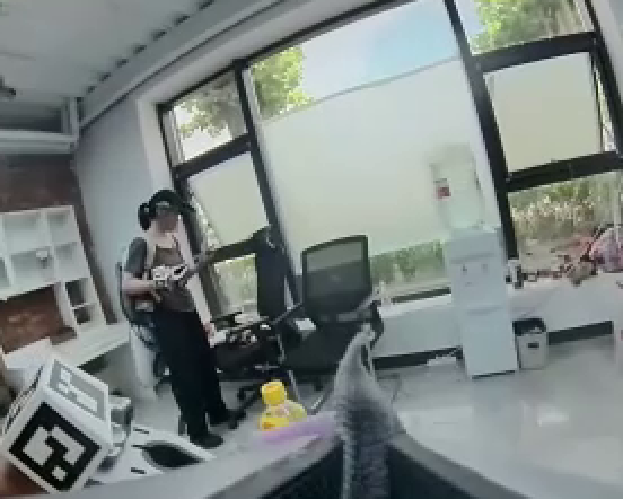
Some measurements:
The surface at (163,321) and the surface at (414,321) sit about 161 cm from each other.
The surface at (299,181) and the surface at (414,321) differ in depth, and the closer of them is the surface at (414,321).
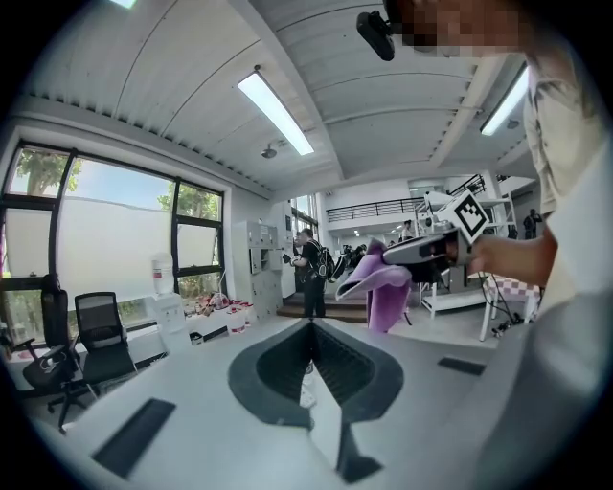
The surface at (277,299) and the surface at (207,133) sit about 318 cm from each other.
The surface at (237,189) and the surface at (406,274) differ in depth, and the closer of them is the surface at (406,274).
